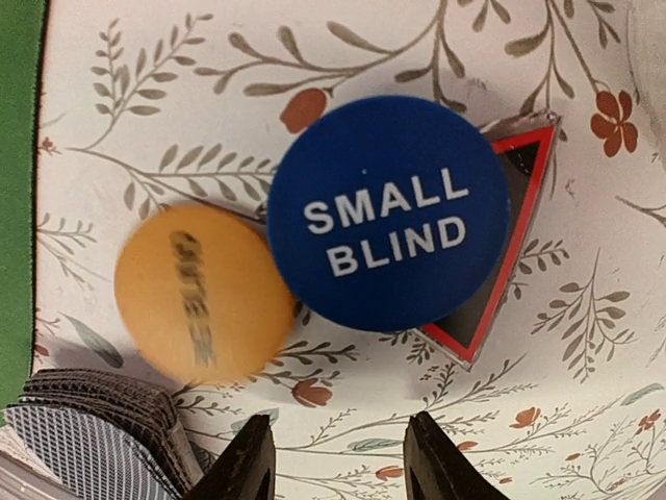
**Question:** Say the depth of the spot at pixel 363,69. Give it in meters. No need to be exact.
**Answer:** Around 0.07 meters

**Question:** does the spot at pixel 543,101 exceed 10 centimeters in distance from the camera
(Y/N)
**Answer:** N

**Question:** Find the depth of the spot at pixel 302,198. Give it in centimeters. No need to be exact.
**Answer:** Around 6 centimeters

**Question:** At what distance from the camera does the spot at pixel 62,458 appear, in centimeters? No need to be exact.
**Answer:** Around 9 centimeters

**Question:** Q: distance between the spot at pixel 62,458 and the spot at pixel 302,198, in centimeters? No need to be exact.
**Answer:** Around 13 centimeters

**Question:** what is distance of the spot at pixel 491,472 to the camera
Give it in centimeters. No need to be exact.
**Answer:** Around 12 centimeters

